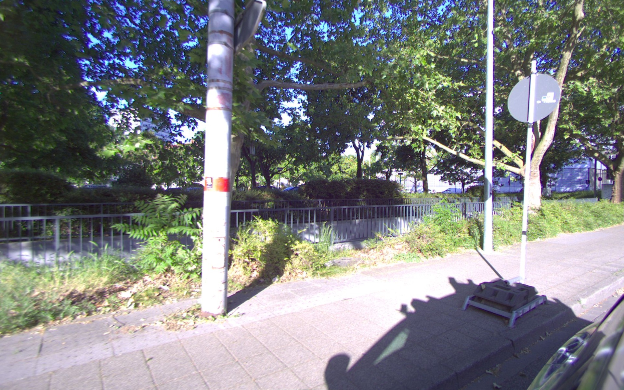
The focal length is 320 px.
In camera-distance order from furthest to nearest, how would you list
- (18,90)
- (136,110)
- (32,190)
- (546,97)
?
(32,190), (18,90), (136,110), (546,97)

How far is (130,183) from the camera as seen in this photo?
973 centimetres

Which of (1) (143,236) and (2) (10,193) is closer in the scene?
(1) (143,236)

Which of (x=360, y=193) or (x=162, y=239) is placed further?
(x=360, y=193)

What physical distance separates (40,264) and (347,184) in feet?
39.0

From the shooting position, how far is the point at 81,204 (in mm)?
9041

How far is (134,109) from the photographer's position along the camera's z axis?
200 inches

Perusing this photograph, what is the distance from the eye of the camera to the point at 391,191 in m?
16.4

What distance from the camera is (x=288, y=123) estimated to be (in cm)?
1216

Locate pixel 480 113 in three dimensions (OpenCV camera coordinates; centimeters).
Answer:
(1677, -725, 3132)

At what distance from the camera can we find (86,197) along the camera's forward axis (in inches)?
364

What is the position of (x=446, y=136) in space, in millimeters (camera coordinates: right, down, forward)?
(12072, -4600, 28181)

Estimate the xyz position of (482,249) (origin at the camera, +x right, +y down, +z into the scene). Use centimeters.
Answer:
(400, 129, 738)

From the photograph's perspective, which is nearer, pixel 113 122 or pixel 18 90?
pixel 18 90

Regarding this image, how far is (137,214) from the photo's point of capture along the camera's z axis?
4.29 m

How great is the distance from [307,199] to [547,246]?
7753 millimetres

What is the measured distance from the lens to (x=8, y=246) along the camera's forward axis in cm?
751

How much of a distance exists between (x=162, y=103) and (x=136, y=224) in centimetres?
167

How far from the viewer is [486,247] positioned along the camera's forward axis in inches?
297

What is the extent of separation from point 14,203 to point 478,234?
11961mm

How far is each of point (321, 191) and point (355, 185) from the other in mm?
2694

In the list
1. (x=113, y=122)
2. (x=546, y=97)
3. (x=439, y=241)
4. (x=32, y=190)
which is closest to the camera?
(x=546, y=97)

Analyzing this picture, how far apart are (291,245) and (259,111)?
7997 millimetres
